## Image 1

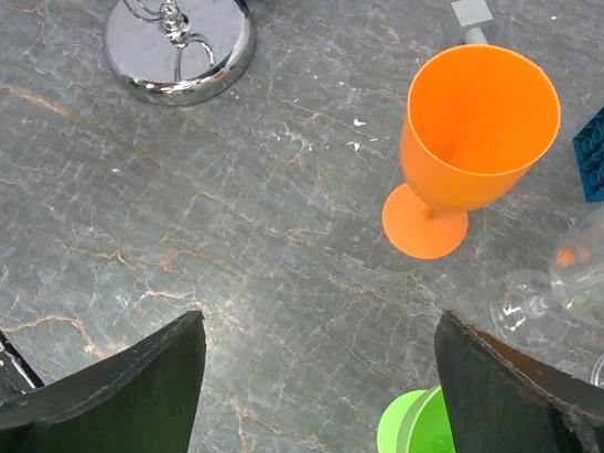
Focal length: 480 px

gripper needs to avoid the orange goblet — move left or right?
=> left
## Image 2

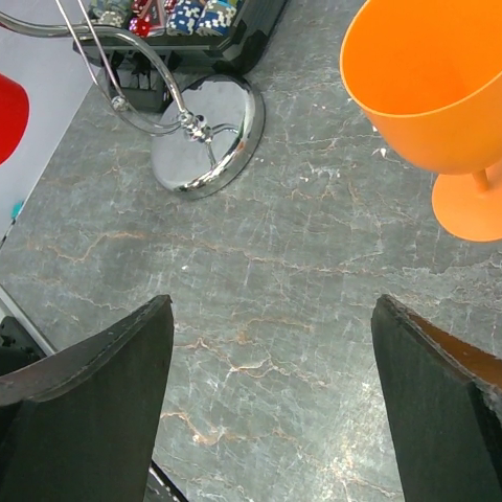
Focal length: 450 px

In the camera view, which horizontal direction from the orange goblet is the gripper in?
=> left
